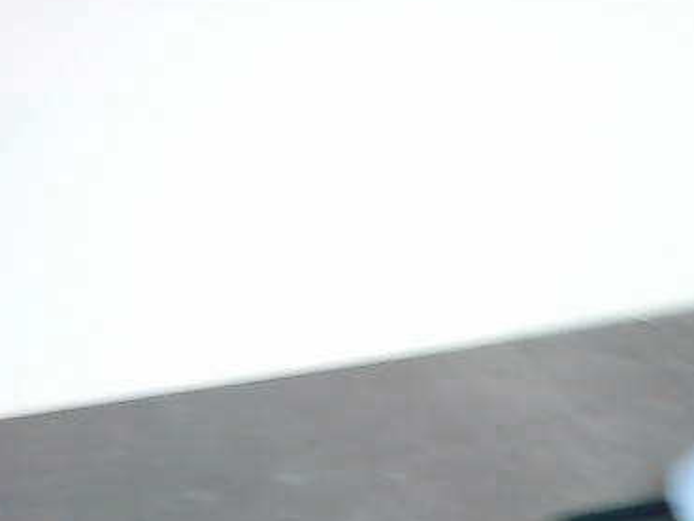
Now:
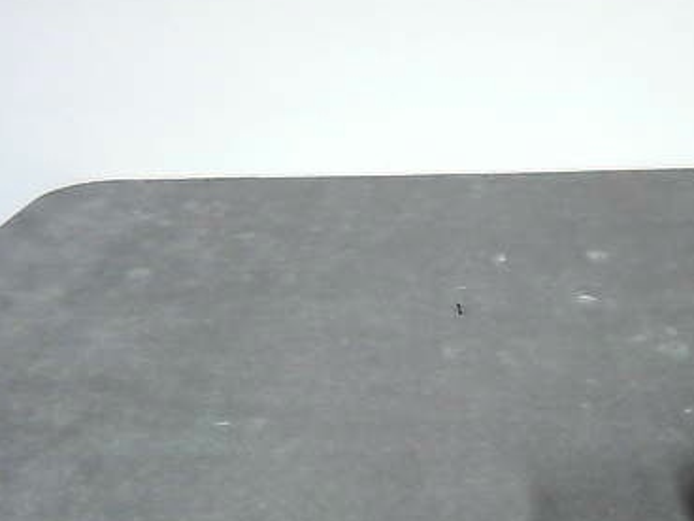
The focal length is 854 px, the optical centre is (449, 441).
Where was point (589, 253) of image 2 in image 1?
[284, 478]
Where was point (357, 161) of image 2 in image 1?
[56, 397]
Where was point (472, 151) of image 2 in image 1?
[170, 374]
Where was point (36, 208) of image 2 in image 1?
out of view
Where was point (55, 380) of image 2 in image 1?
out of view
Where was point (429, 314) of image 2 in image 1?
out of view
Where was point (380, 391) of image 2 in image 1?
out of view
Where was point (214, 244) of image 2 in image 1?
out of view
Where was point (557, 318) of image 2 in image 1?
out of view
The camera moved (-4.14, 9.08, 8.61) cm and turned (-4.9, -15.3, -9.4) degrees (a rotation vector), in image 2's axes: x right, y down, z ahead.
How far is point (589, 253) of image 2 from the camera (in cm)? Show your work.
Match in image 1: (284, 478)
Lens distortion: small
With the camera's turn undone = (284, 478) rotated by (4.9, 15.3, 9.4) degrees = (515, 396)
Disparity in y = 396 - 253 = 143 px
Pixels from centre = 396 - 441 = -45 px
Depth = (focal length · move down - pixels from centre · move ahead) / disparity = (854 · 9.08 - (-45) · 8.61) / 143 = (7754.32 - (-387.45)) / 143 = 8141.77 / 143 = 56.9 cm
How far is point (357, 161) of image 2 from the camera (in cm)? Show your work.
Match in image 1: (56, 397)
Lens distortion: small
With the camera's turn undone = (56, 397) rotated by (4.9, 15.3, 9.4) degrees = (321, 288)
Disparity in y = 288 - 161 = 127 px
Pixels from centre = 288 - 441 = -153 px
Depth = (focal length · move down - pixels from centre · move ahead) / disparity = (854 · 9.08 - (-153) · 8.61) / 127 = (7754.32 - (-1317.33)) / 127 = 9071.65 / 127 = 71.4 cm
